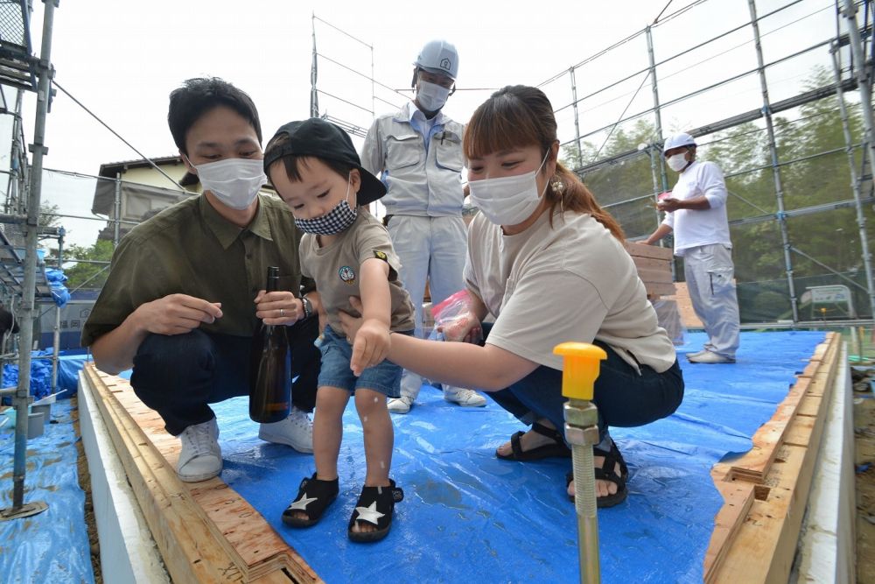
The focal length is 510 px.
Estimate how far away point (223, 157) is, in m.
1.097
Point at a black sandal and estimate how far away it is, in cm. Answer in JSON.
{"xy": [540, 450], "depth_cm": 110.5}
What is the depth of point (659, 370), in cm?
92.7
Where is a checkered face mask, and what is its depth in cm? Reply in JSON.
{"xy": [331, 219], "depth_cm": 98.7}
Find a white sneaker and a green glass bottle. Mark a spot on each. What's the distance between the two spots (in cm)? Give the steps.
White sneaker: pixel (199, 453), depth ≈ 103.7 cm
Green glass bottle: pixel (270, 368), depth ≈ 110.9 cm
Offset across the image ≈ 20.2 cm
Depth offset = 110.9 − 103.7 = 7.2 cm
Total distance = √(offset across the image² + depth offset²) = √(20.2² + 7.2²) = 21.4 cm
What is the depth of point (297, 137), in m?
0.932
